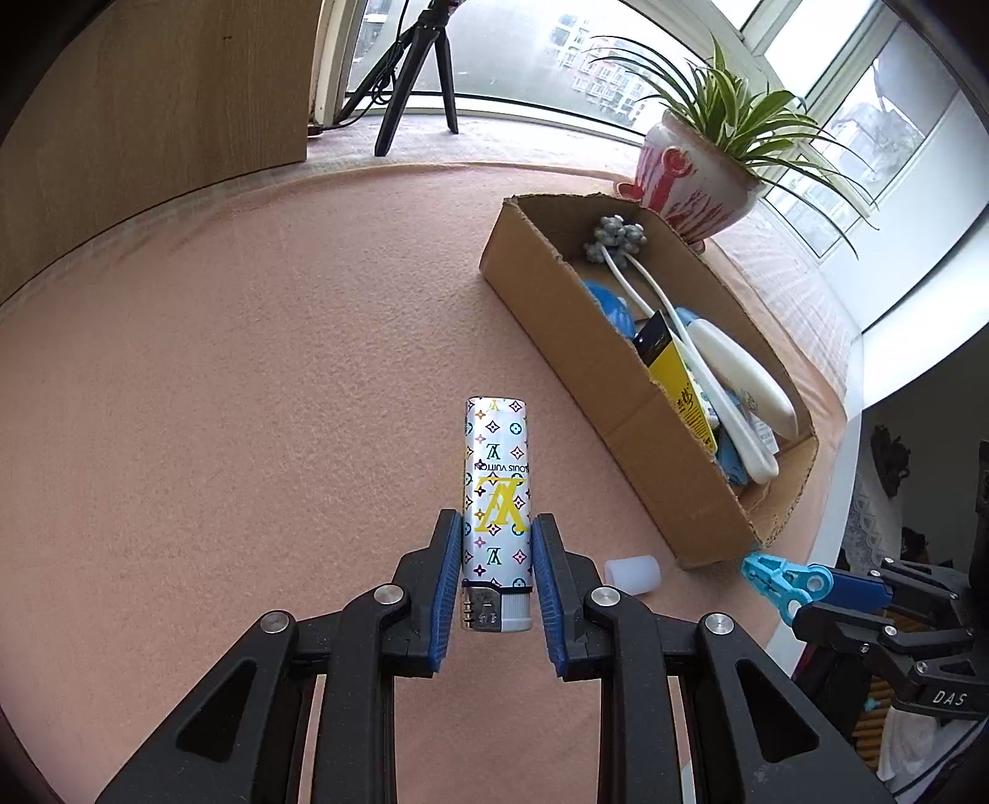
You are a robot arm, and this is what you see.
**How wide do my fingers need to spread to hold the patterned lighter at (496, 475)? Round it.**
Approximately 2 cm

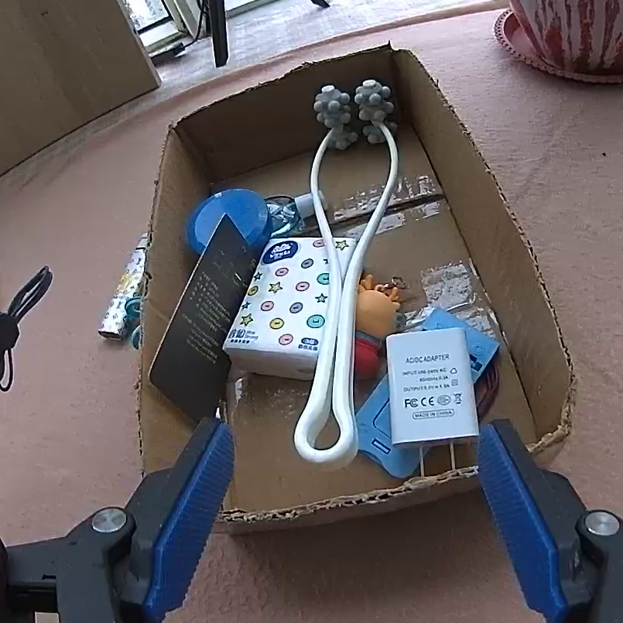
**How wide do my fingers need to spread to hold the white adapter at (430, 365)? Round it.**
Approximately 3 cm

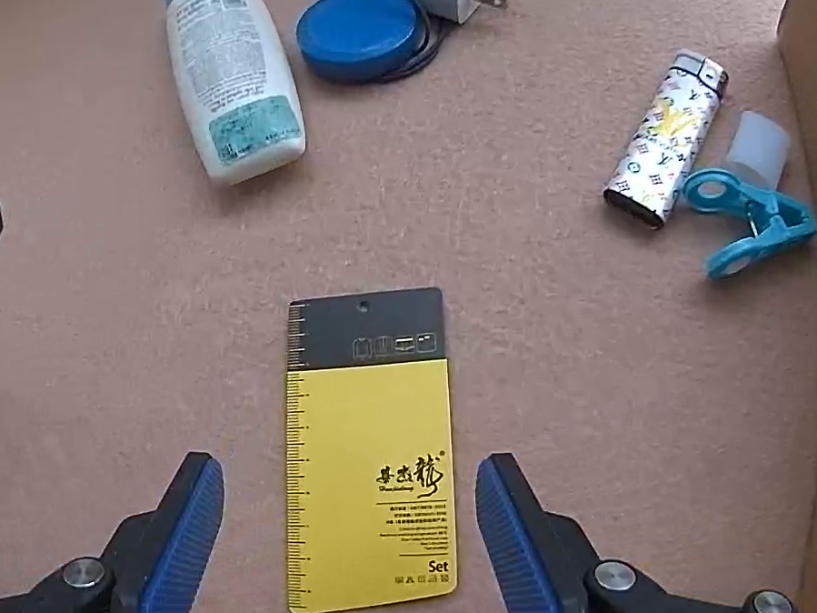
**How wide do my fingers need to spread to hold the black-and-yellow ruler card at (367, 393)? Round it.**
Approximately 5 cm

